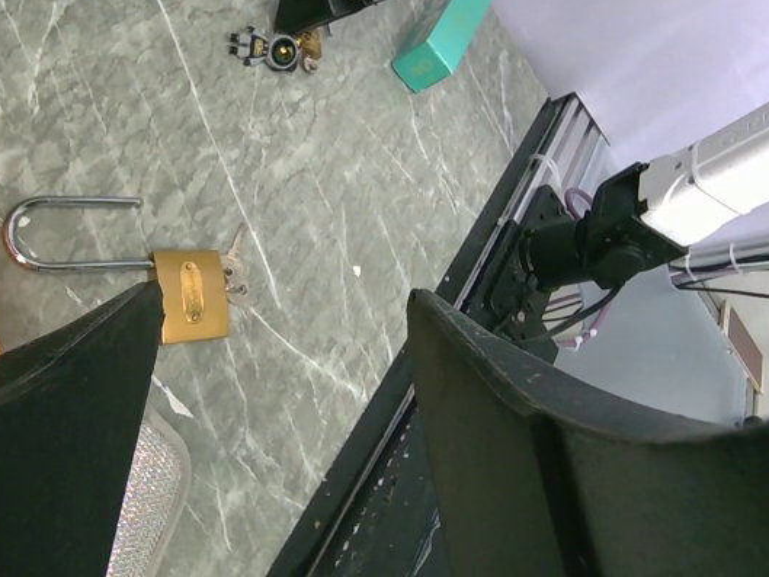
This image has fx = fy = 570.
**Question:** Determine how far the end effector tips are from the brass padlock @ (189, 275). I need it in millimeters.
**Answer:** roughly 213 mm

